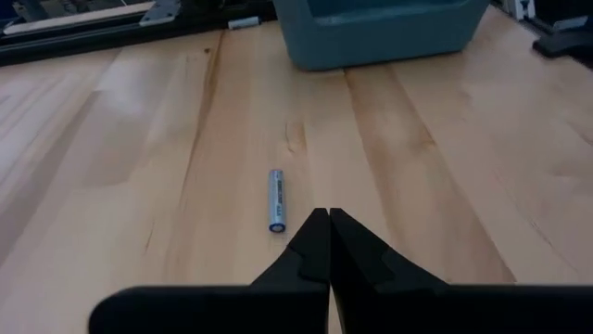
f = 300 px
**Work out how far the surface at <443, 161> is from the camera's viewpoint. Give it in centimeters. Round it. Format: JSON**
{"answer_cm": 20}

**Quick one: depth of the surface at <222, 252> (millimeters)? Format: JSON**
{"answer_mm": 176}

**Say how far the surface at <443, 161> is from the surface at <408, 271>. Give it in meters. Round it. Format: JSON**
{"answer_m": 0.16}

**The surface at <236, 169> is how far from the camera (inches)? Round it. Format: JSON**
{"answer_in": 9}

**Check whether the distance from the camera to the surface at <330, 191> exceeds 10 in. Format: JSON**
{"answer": false}

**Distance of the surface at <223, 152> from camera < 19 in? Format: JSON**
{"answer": true}

